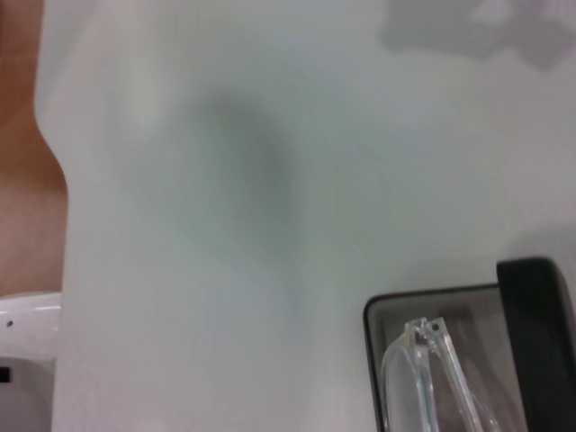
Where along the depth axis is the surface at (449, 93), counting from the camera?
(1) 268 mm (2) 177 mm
(1)
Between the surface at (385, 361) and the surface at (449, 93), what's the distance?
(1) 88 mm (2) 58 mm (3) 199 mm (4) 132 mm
(4)
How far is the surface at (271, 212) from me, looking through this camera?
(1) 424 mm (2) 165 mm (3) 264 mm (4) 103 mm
(3)
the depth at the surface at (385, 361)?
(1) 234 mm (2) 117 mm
(1)
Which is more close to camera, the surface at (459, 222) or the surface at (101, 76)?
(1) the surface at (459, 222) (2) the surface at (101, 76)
(1)
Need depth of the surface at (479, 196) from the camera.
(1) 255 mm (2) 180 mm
(1)
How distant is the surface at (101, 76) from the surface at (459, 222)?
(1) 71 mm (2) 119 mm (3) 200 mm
(3)
